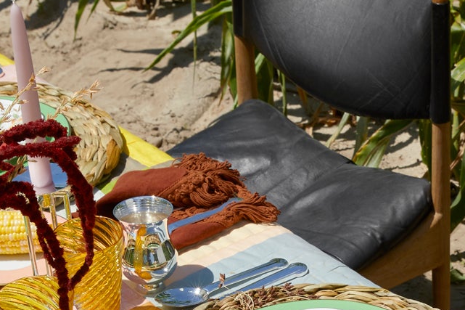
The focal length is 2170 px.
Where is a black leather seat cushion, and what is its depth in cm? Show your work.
Location: (315, 184)
Endpoints: (204, 128), (405, 233)
Size in pixels = √((405 - 204)² + (233 - 128)²) = 227 px
Physical size ≈ 32.6 cm
Distance from the camera = focal length · physical size / size in pixels = 2170 · 32.6 / 227 = 311.6 cm
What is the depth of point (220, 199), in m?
2.53
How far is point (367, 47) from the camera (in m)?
3.07
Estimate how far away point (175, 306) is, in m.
2.35
